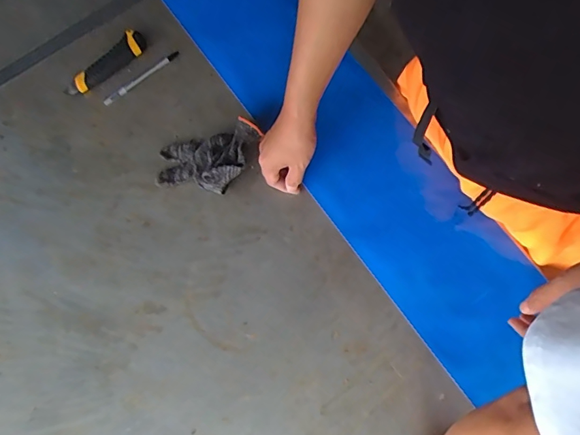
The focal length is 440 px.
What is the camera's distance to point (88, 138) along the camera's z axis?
0.736 meters

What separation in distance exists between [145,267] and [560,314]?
55.6cm

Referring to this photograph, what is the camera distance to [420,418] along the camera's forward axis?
607 mm

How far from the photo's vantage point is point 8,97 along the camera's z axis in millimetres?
759

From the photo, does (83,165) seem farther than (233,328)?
Yes

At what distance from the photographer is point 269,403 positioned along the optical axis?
0.620 meters

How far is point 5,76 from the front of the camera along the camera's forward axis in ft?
2.489

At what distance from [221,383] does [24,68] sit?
24.25 inches

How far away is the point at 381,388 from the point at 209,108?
1.678 feet

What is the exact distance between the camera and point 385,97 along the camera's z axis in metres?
0.762

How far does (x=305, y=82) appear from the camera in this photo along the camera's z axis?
54.9 centimetres

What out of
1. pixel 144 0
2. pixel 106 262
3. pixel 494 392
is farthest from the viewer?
pixel 144 0

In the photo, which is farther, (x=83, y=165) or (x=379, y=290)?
(x=83, y=165)

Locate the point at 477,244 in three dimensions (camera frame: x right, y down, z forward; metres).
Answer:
(0.293, 0.042, 0.681)

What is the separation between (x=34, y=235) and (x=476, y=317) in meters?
0.675

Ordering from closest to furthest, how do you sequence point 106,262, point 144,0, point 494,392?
point 494,392
point 106,262
point 144,0

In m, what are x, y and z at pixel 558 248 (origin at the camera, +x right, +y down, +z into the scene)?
(0.368, 0.042, 0.592)

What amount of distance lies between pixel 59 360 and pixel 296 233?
0.391 metres

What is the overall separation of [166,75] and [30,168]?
0.865 ft

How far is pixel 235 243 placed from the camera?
26.71 inches

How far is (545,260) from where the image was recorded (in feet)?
2.067

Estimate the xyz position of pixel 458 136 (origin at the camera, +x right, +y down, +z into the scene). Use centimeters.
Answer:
(19.7, -9.4, 51.1)
